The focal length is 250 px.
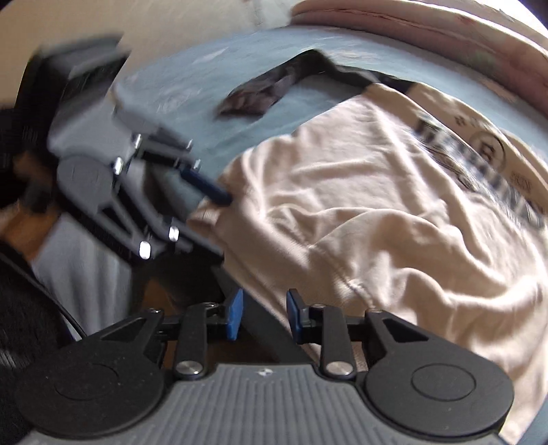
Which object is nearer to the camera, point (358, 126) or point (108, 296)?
point (108, 296)

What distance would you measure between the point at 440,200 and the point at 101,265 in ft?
1.282

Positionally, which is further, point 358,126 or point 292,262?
point 358,126

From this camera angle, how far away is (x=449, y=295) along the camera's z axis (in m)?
0.152

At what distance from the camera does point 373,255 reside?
180 millimetres

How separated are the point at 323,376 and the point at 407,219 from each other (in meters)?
0.169

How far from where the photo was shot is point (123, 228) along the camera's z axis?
0.458ft

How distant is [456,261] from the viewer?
164 millimetres

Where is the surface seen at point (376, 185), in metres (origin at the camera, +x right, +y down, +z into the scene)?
(0.114, -0.050, 0.240)

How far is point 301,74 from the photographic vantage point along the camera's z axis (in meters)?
0.422

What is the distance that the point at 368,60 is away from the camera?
506 mm

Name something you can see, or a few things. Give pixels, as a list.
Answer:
- sweatshirt [376,205]

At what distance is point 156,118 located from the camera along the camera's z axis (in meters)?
0.432

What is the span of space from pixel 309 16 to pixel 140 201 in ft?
4.616

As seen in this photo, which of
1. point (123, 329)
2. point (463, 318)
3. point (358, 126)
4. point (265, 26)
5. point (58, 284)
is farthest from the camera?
point (265, 26)

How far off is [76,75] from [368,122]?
1.088 ft

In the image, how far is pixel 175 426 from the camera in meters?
0.035

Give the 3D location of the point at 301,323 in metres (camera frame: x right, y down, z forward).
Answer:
(0.015, 0.037, 0.102)
